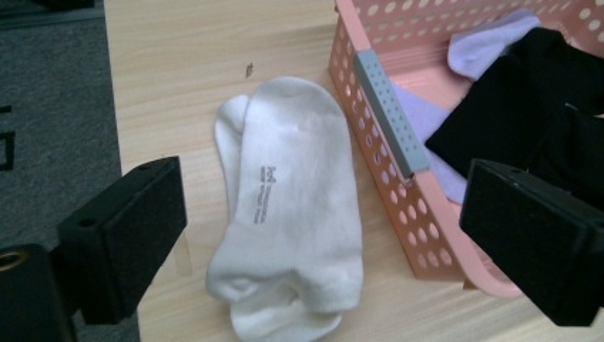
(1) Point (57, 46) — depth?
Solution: Approximately 39.8 inches.
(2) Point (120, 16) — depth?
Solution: Approximately 11.0 inches.
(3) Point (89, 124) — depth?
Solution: Approximately 36.2 inches.
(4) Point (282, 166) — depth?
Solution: Approximately 8.4 inches.
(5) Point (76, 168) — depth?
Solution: Approximately 34.1 inches.
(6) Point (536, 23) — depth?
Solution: Approximately 11.1 inches.
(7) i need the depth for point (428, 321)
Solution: Approximately 8.2 inches.
